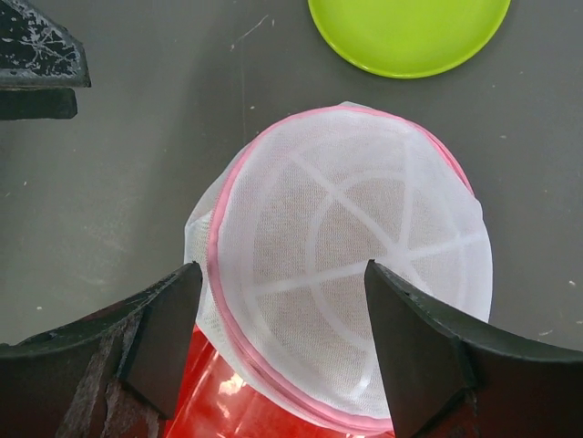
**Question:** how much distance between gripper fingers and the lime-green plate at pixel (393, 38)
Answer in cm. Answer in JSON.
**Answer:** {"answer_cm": 22.1}

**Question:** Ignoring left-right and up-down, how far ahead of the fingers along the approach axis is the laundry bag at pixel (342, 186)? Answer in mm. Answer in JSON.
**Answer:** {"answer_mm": 46}

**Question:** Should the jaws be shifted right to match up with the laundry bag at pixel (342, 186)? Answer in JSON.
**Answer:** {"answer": true}

